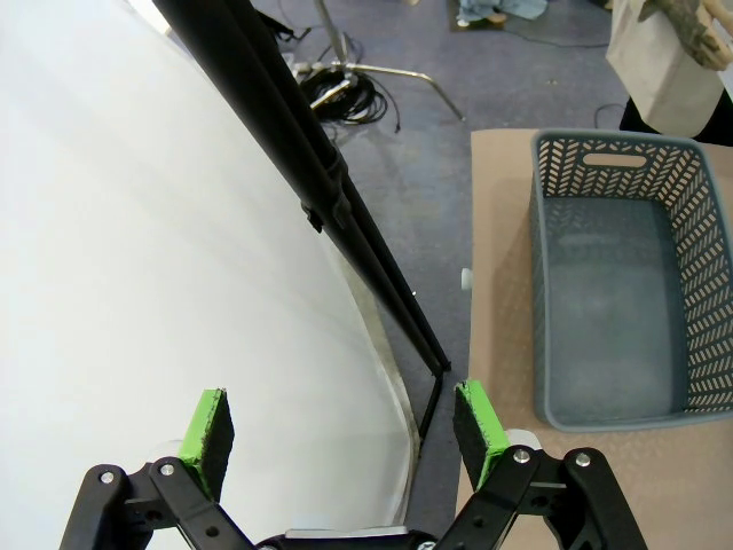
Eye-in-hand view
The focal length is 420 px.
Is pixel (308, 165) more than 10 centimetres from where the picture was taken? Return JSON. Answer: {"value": true}
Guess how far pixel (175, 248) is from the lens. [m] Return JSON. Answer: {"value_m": 0.519}
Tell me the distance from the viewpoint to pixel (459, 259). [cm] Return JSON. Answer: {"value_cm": 145.0}
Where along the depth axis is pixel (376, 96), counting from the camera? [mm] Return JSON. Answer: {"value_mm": 1822}
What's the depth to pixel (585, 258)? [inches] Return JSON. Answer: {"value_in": 18.3}
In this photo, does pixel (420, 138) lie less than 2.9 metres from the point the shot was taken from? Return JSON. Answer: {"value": true}
